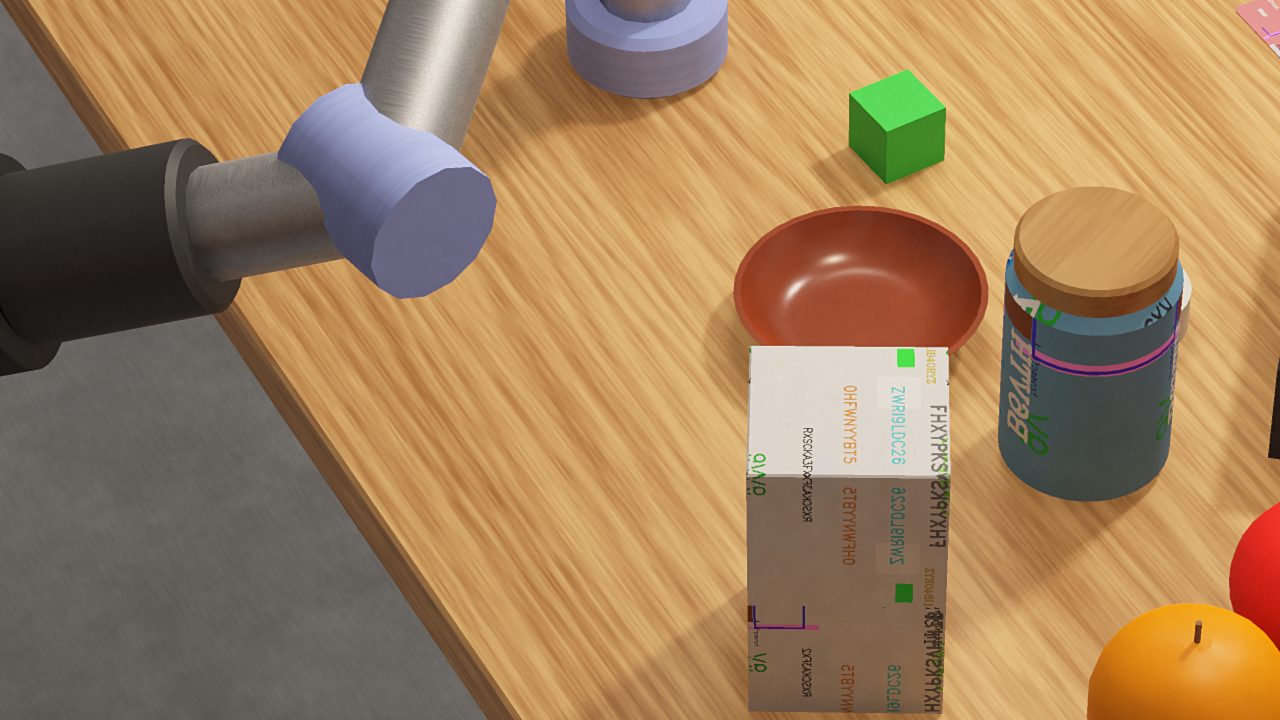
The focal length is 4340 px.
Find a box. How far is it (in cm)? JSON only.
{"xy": [847, 528], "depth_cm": 162.3}
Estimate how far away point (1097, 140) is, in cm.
193.7
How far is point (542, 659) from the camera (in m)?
1.720
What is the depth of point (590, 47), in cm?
195.2
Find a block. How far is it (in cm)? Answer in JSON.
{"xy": [897, 126], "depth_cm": 190.0}
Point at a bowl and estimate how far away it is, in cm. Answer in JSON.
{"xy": [861, 282], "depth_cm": 186.8}
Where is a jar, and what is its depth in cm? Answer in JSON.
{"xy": [1090, 344], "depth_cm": 170.6}
